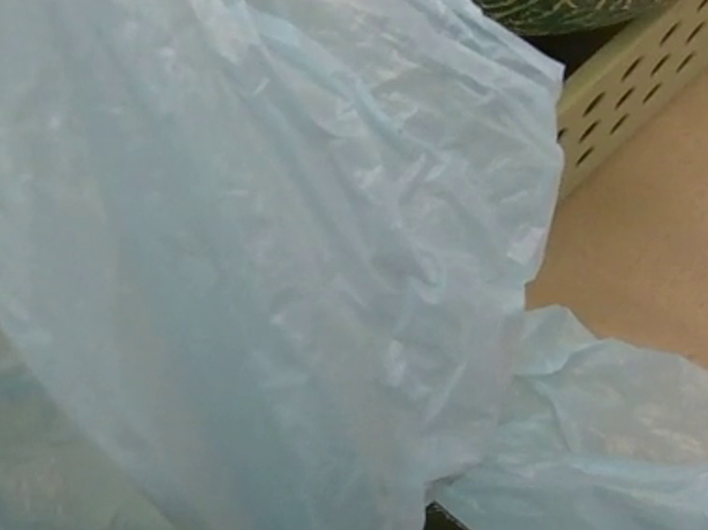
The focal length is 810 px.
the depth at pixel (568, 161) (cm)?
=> 23.7 centimetres
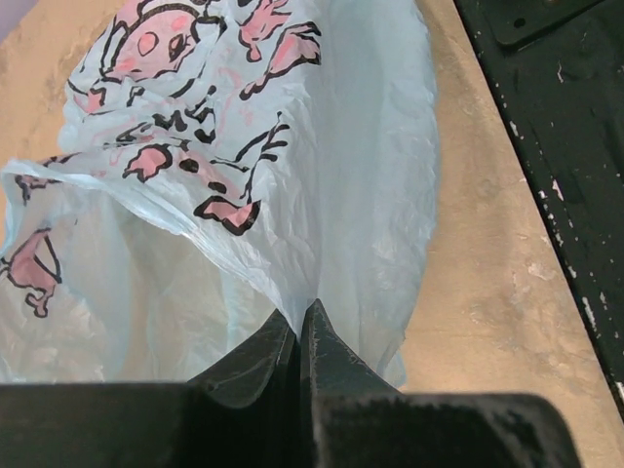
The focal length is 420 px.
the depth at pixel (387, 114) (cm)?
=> 23.5 centimetres
